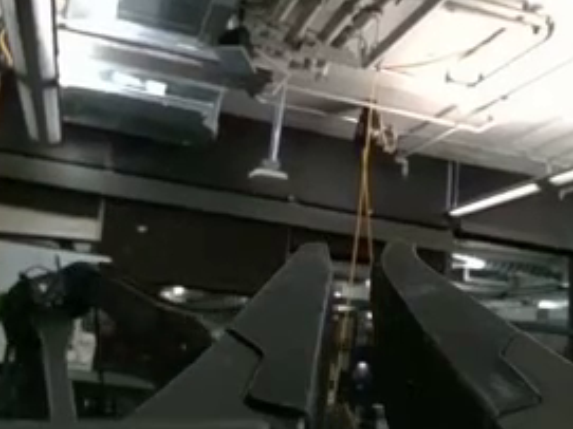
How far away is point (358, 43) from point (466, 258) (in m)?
2.112

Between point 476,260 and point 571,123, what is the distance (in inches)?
52.89

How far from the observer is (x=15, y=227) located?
4.766 m

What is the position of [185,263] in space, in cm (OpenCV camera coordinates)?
(-72.3, 34.1, 496.5)

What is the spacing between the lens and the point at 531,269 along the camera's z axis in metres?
5.237

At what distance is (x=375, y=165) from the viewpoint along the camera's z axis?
5.287 meters

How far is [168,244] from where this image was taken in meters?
4.964

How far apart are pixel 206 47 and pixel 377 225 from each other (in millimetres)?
2079

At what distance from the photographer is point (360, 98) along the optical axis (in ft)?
14.650

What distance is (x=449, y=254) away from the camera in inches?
206.17

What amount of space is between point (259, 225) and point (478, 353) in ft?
16.574

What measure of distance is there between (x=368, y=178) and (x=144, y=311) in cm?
458.9

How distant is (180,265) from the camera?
495.9 cm

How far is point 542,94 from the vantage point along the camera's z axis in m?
4.080

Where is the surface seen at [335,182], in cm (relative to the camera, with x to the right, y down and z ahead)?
(37.4, -24.8, 521.8)

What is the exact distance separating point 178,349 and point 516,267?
490.8 cm

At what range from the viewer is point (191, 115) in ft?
14.743

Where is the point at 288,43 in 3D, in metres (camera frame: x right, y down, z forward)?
(0.015, -1.006, 3.959)
